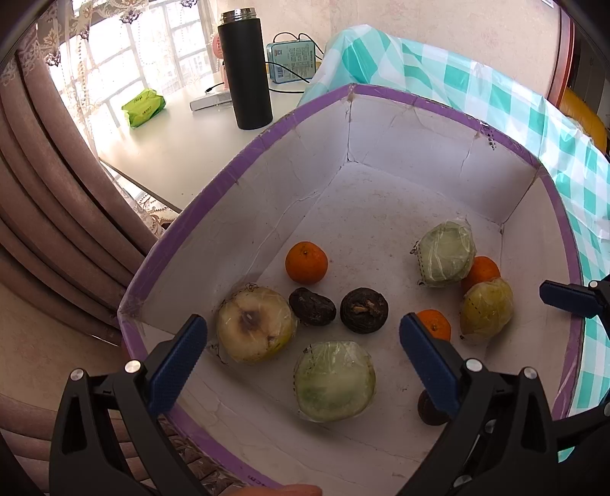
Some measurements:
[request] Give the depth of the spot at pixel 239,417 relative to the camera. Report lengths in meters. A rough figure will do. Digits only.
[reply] 0.11
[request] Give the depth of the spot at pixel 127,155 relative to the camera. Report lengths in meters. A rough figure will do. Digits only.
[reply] 0.39
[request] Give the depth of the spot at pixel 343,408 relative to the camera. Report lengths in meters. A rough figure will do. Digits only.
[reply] 0.13
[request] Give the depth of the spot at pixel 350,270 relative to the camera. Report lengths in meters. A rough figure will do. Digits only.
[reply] 0.23
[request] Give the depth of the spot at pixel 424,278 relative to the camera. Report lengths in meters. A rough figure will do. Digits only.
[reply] 0.19
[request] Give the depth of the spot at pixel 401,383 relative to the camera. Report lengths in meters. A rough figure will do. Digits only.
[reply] 0.16
